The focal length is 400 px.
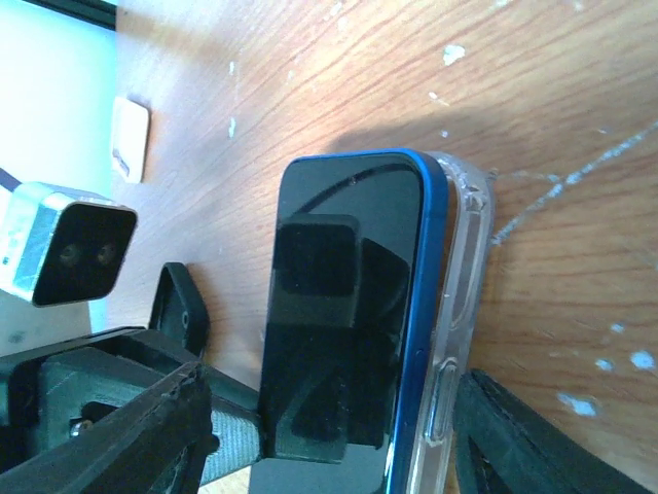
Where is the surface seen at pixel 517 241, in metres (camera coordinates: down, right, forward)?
(-0.001, 0.044, 0.093)

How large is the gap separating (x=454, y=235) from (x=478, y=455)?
48mm

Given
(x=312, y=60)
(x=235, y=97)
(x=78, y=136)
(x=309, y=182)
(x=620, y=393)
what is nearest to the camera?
(x=620, y=393)

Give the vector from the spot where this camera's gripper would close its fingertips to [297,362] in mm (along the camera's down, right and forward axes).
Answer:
(6, -12, 36)

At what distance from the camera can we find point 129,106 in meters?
0.436

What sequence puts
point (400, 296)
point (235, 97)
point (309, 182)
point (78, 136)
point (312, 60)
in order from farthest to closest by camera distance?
point (78, 136), point (235, 97), point (312, 60), point (309, 182), point (400, 296)

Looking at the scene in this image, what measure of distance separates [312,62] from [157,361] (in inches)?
5.67

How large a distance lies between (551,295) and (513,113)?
0.044 meters

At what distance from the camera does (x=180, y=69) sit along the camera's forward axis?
0.322 meters

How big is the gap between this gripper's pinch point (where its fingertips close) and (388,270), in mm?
30

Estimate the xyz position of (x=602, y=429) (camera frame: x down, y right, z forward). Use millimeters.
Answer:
(36, 53, 77)

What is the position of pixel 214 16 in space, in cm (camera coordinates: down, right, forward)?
(-15.2, -7.7, 26.7)

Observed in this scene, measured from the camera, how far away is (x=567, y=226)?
3.33 inches

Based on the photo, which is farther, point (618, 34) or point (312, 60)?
point (312, 60)

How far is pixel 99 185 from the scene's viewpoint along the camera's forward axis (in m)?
0.639

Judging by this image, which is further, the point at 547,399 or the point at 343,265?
the point at 343,265

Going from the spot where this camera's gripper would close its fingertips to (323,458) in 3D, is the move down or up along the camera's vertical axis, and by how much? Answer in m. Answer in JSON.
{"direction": "down", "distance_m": 0.030}

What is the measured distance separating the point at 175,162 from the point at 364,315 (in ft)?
0.865

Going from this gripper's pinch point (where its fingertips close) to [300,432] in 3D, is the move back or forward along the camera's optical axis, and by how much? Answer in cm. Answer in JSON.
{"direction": "forward", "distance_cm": 3.2}

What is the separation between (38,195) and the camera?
0.458 ft

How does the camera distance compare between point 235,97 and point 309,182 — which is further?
point 235,97

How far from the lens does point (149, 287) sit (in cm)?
36.2

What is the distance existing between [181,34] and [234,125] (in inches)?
6.27

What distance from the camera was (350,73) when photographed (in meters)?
0.146

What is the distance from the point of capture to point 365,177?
10.8cm

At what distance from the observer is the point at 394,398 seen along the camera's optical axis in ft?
0.317

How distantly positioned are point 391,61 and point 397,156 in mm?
49
